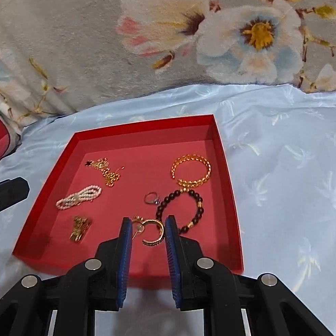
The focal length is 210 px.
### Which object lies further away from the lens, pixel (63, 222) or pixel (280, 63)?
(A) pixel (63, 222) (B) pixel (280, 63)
(B) pixel (280, 63)

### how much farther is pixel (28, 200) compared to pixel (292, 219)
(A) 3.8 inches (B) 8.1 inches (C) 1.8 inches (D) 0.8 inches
(A) 3.8 inches

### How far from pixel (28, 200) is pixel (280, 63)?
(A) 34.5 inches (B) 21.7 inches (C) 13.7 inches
(B) 21.7 inches

